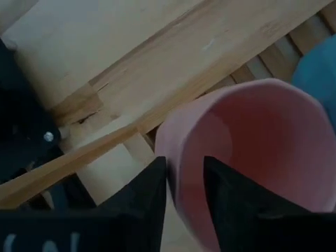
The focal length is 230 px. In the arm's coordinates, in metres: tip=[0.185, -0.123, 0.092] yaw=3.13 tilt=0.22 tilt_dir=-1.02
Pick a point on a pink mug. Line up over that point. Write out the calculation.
Pink mug: pixel (257, 154)
Going straight down, the gripper lands at: (187, 167)
Gap right in the image ≈ 0.045 m
Gap up in the image ≈ -0.005 m (measured in the arm's xy plane; from this camera angle, the point appears above the landing spot)
Image right, in the arm's axes = (cos(yaw), sin(yaw)) = (cos(3.13), sin(3.13)) = (-1.000, 0.012)
Image up, in the arm's axes = (-sin(yaw), cos(yaw)) = (-0.012, -1.000)
Move = gap right × image right + gap up × image up = 0.045 × (-1.000, 0.012) + (-0.005) × (-0.012, -1.000) = (-0.045, 0.006) m
Target = tip + move = (0.185, -0.123) + (-0.045, 0.006) = (0.140, -0.117) m
Length of the move = √((-0.045)² + 0.006²) = 0.045 m
Lined up before moving (within 0.02 m)? 0.045 ≥ 0.02, so no
